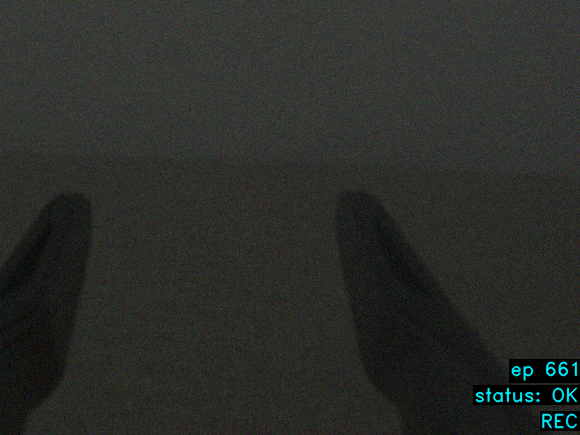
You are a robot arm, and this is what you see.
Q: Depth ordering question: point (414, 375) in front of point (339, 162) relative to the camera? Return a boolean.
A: true
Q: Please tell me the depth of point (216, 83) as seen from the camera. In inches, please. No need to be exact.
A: 24
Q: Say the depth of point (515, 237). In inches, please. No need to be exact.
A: 16
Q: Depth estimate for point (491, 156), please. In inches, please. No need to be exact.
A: 27
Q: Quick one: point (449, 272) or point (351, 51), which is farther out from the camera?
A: point (351, 51)
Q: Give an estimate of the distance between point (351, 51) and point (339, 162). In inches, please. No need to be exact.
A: 5
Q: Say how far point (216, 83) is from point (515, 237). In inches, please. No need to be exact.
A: 13
